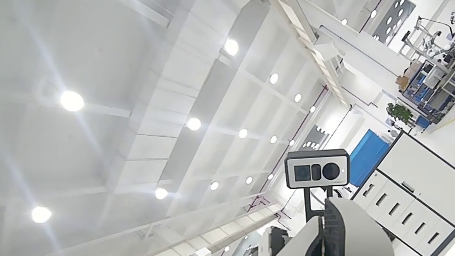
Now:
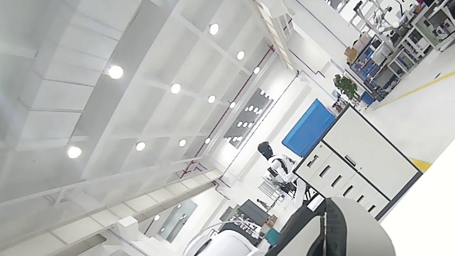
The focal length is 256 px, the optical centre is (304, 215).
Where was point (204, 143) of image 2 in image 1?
[267, 179]
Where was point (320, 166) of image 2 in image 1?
[376, 195]
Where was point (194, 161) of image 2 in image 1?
[259, 196]
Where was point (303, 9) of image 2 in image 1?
[352, 49]
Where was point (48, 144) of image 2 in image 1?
[140, 187]
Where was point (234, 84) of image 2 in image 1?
[293, 124]
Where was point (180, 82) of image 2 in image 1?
[247, 127]
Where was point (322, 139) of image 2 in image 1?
[377, 168]
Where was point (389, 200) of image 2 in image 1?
[454, 226]
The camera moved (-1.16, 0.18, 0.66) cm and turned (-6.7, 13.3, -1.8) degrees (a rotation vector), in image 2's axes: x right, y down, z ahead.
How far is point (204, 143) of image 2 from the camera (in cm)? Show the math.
Same point in image 1: (267, 179)
Lens distortion: small
Corrected for the turn = (267, 179) rotated by (6.7, -13.3, 1.8) degrees = (203, 142)
Parallax in x = 203 − 204 = -1 px, too small to triangulate
Depth ≈ 623.0 cm
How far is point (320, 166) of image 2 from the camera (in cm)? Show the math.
Same point in image 1: (376, 195)
Lens distortion: small
Corrected for the turn = (376, 195) rotated by (6.7, -13.3, 1.8) degrees = (316, 167)
Parallax in x = 316 − 320 = -4 px, too small to triangulate
Depth ≈ 234.5 cm
